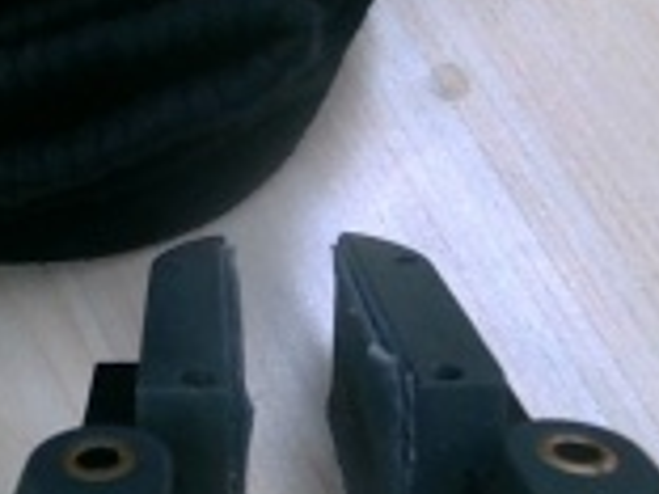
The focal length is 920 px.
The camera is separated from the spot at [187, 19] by 10 centimetres.
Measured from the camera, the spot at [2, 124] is 10 centimetres away.
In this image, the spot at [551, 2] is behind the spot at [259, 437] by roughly 3 centimetres.
